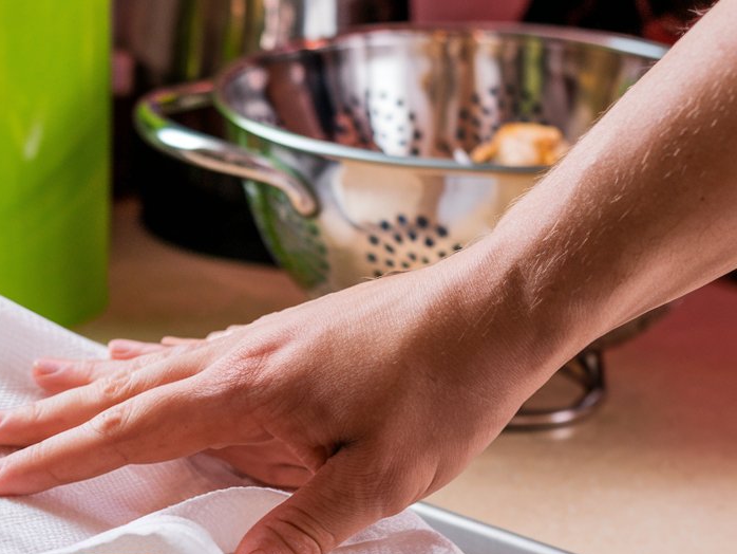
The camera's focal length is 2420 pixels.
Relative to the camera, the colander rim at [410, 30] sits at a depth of 1.31m.
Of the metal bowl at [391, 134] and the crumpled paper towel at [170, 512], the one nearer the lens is the crumpled paper towel.
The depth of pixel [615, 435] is 1.15m.
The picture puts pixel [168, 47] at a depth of 1.39m.
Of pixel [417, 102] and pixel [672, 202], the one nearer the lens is pixel [672, 202].
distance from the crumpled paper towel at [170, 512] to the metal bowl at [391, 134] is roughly 0.52m
